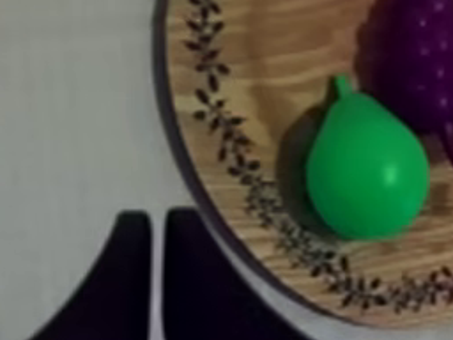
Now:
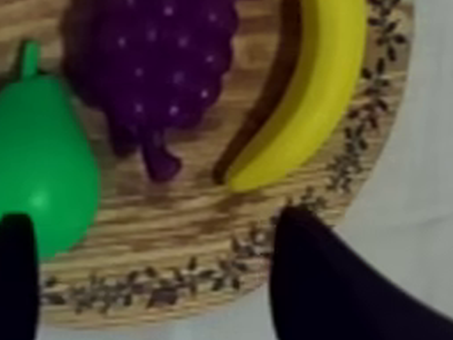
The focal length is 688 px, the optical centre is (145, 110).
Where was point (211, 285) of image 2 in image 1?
out of view
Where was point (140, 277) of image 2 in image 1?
[439, 276]
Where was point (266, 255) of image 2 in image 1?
out of view
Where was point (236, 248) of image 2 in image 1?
out of view
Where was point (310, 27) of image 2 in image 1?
out of view
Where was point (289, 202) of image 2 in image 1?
out of view
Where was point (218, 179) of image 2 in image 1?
out of view
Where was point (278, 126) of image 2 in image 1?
out of view
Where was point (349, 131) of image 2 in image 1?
out of view
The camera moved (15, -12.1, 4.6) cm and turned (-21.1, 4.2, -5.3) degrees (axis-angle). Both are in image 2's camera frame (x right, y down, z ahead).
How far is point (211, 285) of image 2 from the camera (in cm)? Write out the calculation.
In image 1: out of view, so can't triangulate
Depth by eye: about 38.2 cm
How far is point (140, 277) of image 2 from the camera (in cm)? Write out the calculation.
In image 1: (439, 276)
Lens distortion: too large to triangulate
Depth by eye: about 36.8 cm
